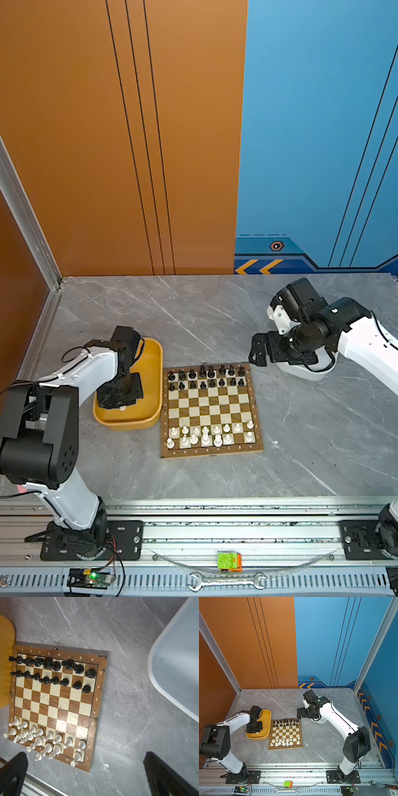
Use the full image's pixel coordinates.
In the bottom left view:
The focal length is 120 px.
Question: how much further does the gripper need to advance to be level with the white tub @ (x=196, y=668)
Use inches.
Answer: 5.2

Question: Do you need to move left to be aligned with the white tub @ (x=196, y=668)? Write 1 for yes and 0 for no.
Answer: 0

